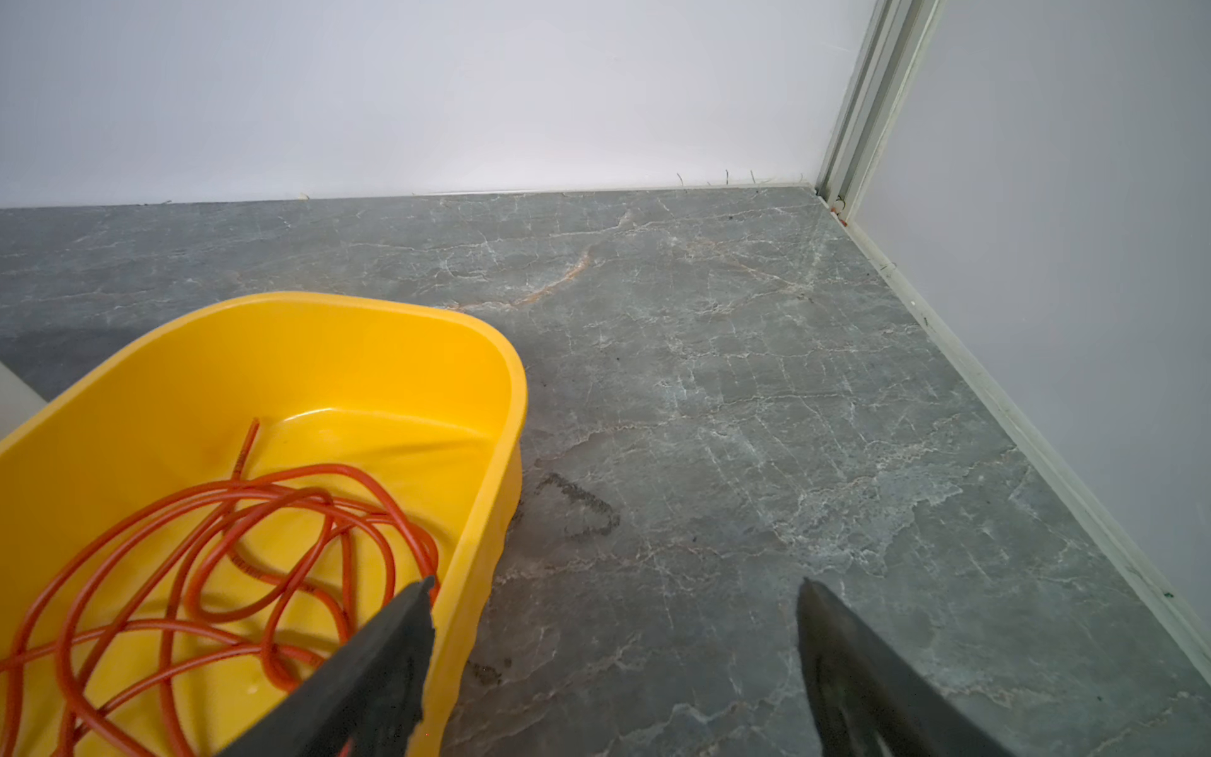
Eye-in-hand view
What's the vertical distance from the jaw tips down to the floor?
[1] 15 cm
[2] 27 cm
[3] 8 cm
3
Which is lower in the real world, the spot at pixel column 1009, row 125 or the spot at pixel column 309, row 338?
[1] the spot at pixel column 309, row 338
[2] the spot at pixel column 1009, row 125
1
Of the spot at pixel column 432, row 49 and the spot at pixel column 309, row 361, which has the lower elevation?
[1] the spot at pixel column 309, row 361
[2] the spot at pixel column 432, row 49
1
